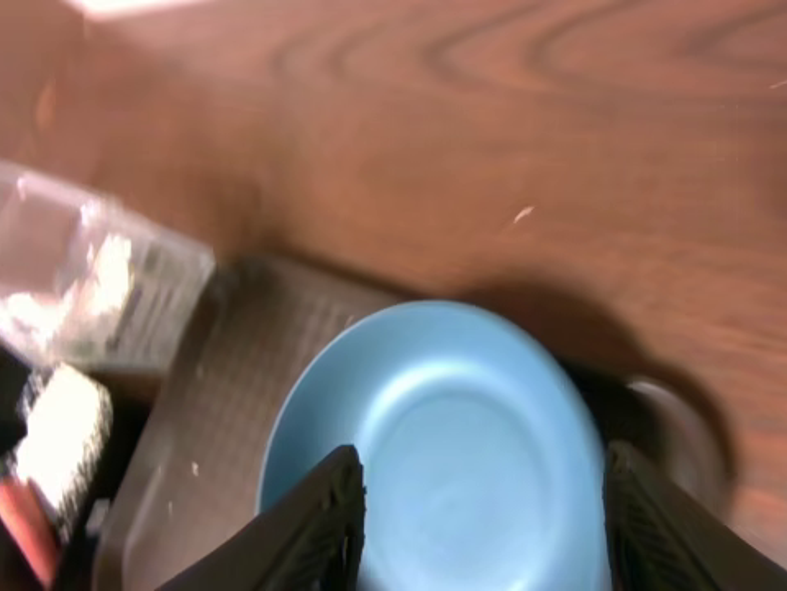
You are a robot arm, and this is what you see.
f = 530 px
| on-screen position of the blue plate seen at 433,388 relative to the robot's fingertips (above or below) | Above |
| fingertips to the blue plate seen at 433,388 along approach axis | 19.4 cm |
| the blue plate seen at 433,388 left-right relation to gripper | Left |
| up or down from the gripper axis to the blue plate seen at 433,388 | Down |
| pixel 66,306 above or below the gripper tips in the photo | Above |
